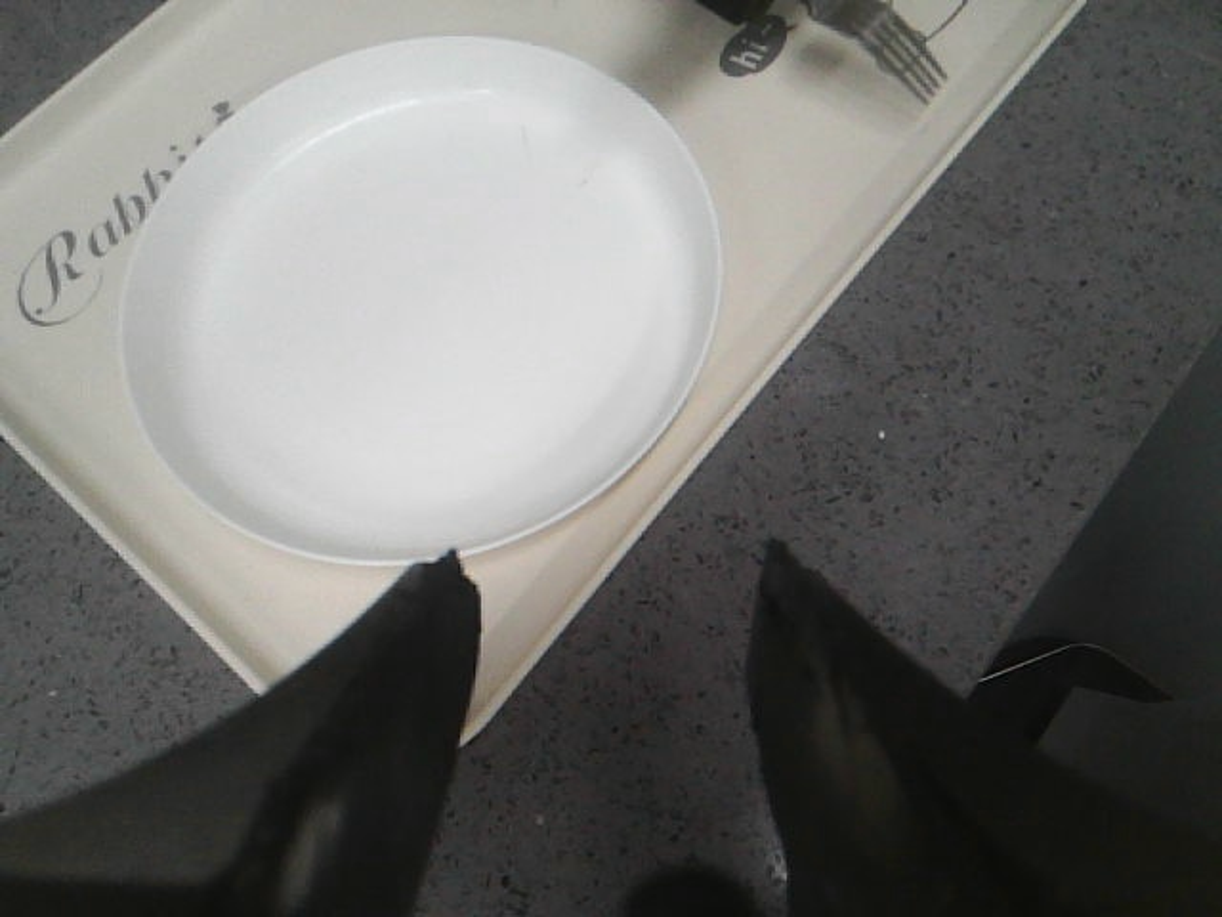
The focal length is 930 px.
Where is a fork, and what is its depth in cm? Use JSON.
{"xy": [892, 42], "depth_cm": 32.3}
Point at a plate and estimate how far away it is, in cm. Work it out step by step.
Location: (422, 291)
Opposite edges: (120, 345), (718, 253)
Size in the image = √((718 − 120)² + (345 − 253)²) = 605 px
Physical size ≈ 18.4 cm
Distance = focal length × physical size / size in the image = 930 × 18.4 / 605 = 28.3 cm
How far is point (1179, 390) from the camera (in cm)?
27.6
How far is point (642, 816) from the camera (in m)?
0.239
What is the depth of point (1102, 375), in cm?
27.7
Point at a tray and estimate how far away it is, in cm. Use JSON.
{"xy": [816, 151], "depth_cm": 31.5}
